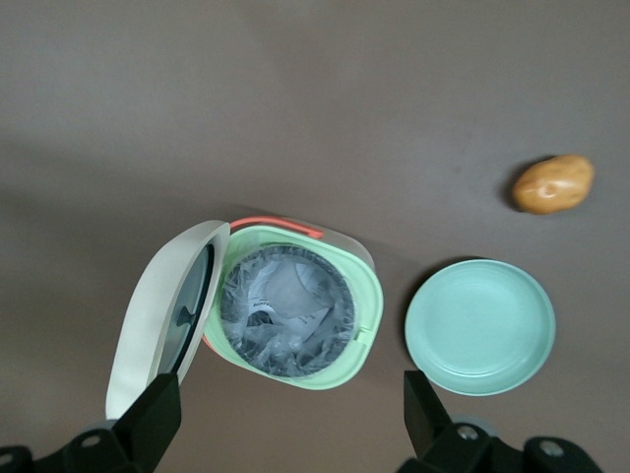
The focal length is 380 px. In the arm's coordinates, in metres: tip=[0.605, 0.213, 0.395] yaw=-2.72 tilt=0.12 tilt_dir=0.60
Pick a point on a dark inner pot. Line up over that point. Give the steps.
Dark inner pot: pixel (285, 309)
Where the gripper would land: (339, 252)
Gap right in the image ≈ -0.052 m
Gap up in the image ≈ -0.052 m
Image right, in the arm's axes = (cos(yaw), sin(yaw)) = (cos(-2.72), sin(-2.72)) = (-0.912, -0.409)
Image up, in the arm's axes = (-sin(yaw), cos(yaw)) = (0.409, -0.912)
Move = gap right * image right + gap up * image up = -0.052 * (-0.912, -0.409) + (-0.052) * (0.409, -0.912) = (0.026, 0.069) m
Target = tip + move = (0.605, 0.213) + (0.026, 0.069) = (0.631, 0.282) m
Length of the move = sqrt(0.026^2 + 0.069^2) = 0.074 m
Lined up before the move (within 0.02 m)? 0.074 >= 0.02, so no
